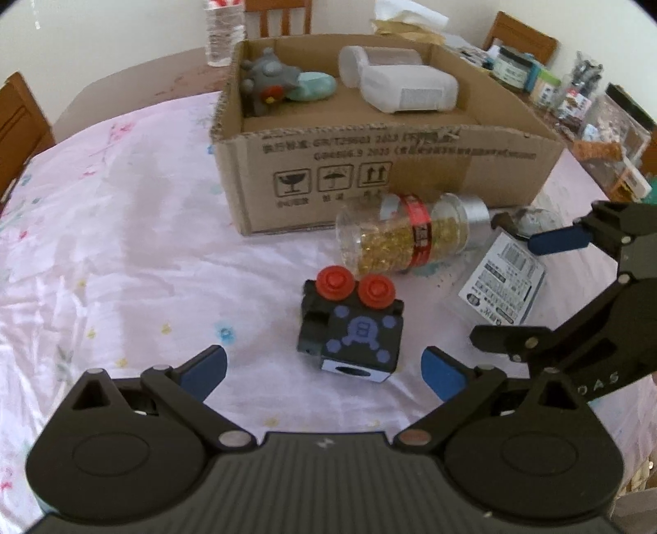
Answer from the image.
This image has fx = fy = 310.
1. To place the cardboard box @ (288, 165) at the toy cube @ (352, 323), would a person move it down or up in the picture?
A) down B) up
A
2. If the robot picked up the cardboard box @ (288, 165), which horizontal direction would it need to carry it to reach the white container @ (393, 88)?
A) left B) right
B
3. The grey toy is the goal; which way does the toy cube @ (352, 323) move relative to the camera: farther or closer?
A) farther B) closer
A
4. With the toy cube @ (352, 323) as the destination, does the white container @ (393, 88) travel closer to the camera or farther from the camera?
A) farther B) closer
B
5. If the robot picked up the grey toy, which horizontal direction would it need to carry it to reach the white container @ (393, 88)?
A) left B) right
B
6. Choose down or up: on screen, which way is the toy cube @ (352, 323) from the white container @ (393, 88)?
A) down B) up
A
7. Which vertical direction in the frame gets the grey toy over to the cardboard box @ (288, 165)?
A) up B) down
B
